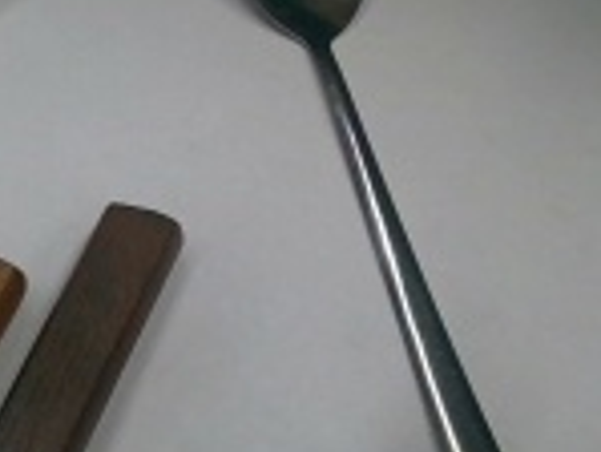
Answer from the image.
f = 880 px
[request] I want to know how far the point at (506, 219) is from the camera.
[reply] approx. 19.6 cm
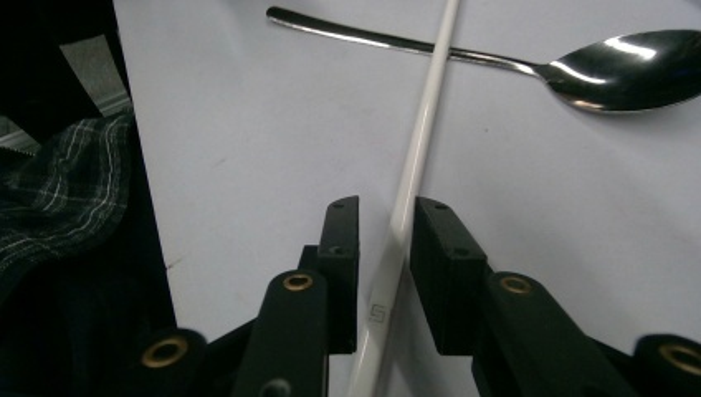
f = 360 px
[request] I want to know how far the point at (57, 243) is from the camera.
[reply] approx. 18.3 cm
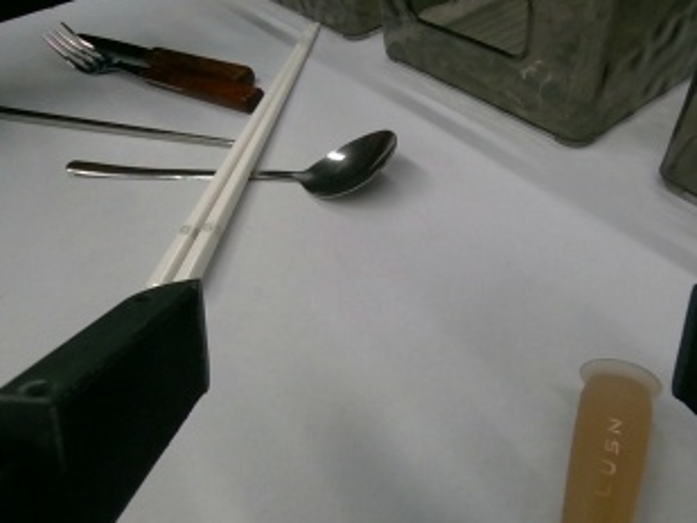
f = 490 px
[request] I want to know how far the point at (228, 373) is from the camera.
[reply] approx. 16.9 cm
